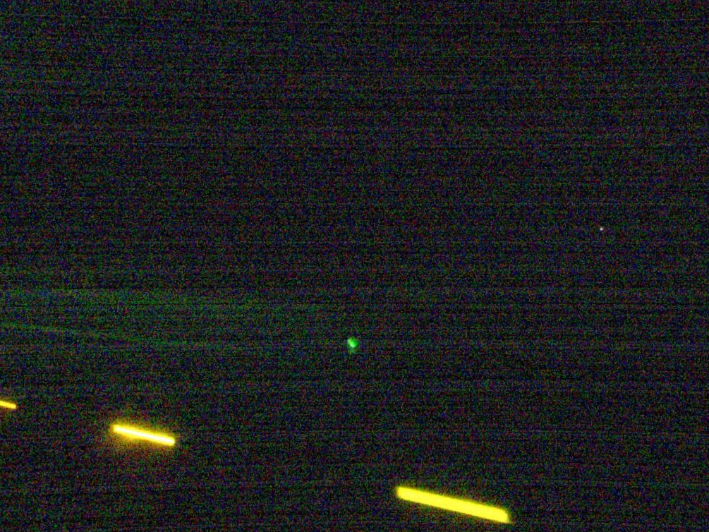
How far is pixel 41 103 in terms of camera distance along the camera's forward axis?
383 centimetres

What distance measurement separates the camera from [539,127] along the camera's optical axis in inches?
89.2

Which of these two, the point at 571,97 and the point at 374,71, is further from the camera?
the point at 374,71

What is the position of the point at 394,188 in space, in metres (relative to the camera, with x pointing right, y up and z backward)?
(0.15, 0.27, -2.52)

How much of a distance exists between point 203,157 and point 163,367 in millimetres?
956

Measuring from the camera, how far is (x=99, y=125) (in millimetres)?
3699

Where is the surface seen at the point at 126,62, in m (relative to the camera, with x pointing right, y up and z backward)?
(-1.08, 0.94, -3.43)

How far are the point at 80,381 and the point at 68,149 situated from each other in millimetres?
1177

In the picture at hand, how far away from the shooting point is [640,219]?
191cm

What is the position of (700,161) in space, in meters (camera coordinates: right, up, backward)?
(0.98, 0.28, -1.85)

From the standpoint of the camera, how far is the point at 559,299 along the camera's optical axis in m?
2.07

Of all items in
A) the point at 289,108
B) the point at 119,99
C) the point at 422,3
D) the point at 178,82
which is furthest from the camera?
the point at 119,99

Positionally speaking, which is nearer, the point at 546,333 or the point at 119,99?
the point at 546,333

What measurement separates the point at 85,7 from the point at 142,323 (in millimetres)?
1596

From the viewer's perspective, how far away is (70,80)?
374 centimetres

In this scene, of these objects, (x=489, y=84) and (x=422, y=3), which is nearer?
(x=489, y=84)

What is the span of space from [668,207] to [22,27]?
12.0 feet

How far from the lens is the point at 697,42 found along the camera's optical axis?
1.79 m

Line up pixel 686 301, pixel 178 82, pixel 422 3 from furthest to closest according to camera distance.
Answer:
pixel 178 82 → pixel 422 3 → pixel 686 301

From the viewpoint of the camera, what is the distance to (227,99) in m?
3.03

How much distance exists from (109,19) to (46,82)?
1.96ft

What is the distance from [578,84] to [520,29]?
299 mm

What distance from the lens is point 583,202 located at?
210 centimetres
